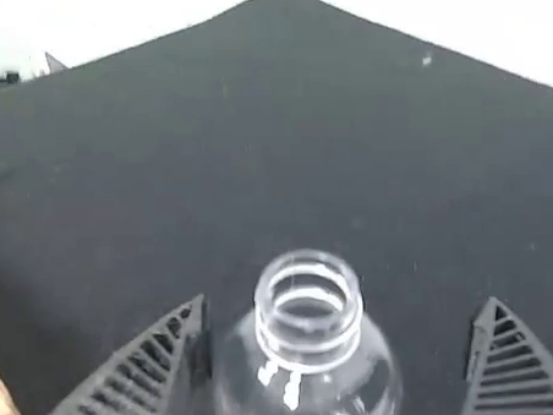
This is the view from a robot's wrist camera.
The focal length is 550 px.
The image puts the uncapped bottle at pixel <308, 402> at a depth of 10.9 centimetres.
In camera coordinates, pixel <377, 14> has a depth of 49.2 centimetres.
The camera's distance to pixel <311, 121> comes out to 34.8 centimetres.
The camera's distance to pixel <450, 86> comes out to 37.5 centimetres.
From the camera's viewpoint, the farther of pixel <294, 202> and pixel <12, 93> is pixel <12, 93>.
